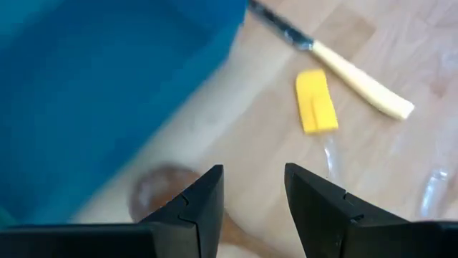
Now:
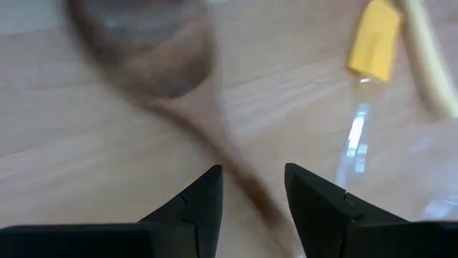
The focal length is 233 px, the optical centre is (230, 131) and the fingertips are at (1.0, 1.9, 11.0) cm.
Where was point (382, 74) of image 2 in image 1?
[331, 123]
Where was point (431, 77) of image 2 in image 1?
[373, 98]
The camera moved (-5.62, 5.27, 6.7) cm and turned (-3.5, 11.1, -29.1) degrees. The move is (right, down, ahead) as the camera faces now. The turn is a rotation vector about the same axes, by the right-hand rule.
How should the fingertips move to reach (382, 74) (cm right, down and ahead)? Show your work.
Match in image 1: (331, 123)
Lens distortion: small
Corrected for the turn = (331, 123) rotated by (3.5, -11.1, 29.1) degrees = (278, 146)
Parallax in x = 278 - 382 = -104 px
Pixels from centre = 278 - 230 = 48 px
Depth = (focal length * move right - pixels from centre * move ahead) / parallax = (233 * (-5.62) - 48 * 6.7) / (-104) = (-1309.46 - 321.6) / (-104) = -1631.06 / (-104) = 15.7 cm
Right of the camera ≈ 10.4 cm
Down from the camera ≈ -3.9 cm
Offset = (right, down, depth) - fingertips = (10.4, -3.9, 15.7) - (1.0, 1.9, 11.0) = (9.4, -5.8, 4.7) cm
If I closed now, would that point be between the fingertips? no
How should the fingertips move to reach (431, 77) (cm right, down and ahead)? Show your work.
Match in image 1: (373, 98)
Lens distortion: small
Corrected for the turn = (373, 98) rotated by (3.5, -11.1, 29.1) degrees = (320, 144)
Parallax in x = 320 - 431 = -111 px
Pixels from centre = 320 - 230 = 90 px
Depth = (focal length * move right - pixels from centre * move ahead) / parallax = (233 * (-5.62) - 90 * 6.7) / (-111) = (-1309.46 - 603) / (-111) = -1912.46 / (-111) = 17.2 cm
Right of the camera ≈ 15.1 cm
Down from the camera ≈ -4.0 cm
Offset = (right, down, depth) - fingertips = (15.1, -4.0, 17.2) - (1.0, 1.9, 11.0) = (14.1, -5.9, 6.2) cm
If I closed now, would that point be between the fingertips? no
